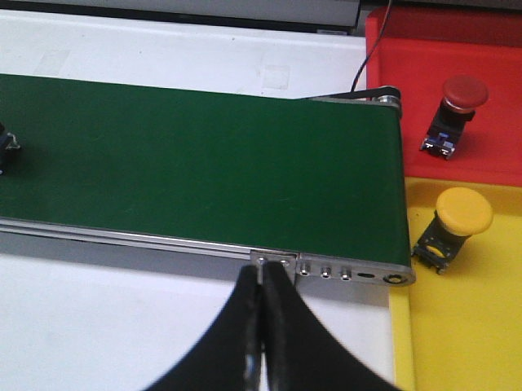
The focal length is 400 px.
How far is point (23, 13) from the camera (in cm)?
56.4
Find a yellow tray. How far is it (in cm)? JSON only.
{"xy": [457, 319], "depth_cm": 31.9}
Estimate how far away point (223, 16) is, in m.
0.540
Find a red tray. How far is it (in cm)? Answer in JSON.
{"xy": [428, 45], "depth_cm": 50.4}
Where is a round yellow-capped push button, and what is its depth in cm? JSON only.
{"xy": [465, 212], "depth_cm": 28.6}
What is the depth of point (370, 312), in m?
0.326
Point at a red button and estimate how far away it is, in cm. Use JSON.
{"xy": [465, 91], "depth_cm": 35.1}
